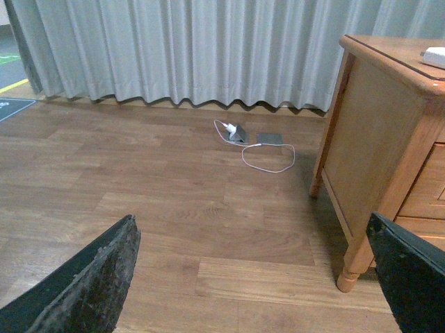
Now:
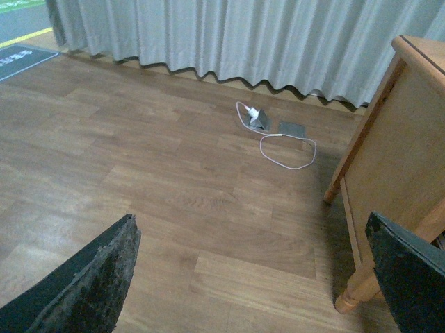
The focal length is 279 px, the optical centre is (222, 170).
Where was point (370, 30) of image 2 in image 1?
[324, 42]
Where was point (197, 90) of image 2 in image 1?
[175, 116]
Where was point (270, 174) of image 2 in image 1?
[255, 180]
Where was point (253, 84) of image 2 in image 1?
[227, 104]
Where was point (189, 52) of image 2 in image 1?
[162, 83]
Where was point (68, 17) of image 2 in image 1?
[43, 66]
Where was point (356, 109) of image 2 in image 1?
[325, 113]
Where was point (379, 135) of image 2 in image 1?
[345, 121]
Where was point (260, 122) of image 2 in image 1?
[239, 136]
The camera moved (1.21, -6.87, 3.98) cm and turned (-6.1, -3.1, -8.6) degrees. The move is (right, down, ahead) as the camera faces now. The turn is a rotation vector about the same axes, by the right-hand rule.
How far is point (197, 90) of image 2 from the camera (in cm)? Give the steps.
Same point in image 1: (175, 116)
Lens distortion: small
With the camera's turn undone = (175, 116) rotated by (6.1, 3.1, 8.6) degrees = (200, 80)
Parallax in y = 80 - 90 = -10 px
Pixels from centre = 80 - 170 = -90 px
Depth = (focal length × move down - pixels from centre × move ahead) / parallax = (279 × (-6.87) - (-90) × 3.98) / (-10) = (-1916.73 - (-358.2)) / (-10) = -1558.53 / (-10) = 155.9 cm
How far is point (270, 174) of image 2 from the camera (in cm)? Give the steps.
Same point in image 1: (255, 180)
Lens distortion: small
With the camera's turn undone = (255, 180) rotated by (6.1, 3.1, 8.6) degrees = (271, 156)
Parallax in y = 156 - 174 = -18 px
Pixels from centre = 156 - 170 = -14 px
Depth = (focal length × move down - pixels from centre × move ahead) / parallax = (279 × (-6.87) - (-14) × 3.98) / (-18) = (-1916.73 - (-55.72)) / (-18) = -1861.01 / (-18) = 103.4 cm
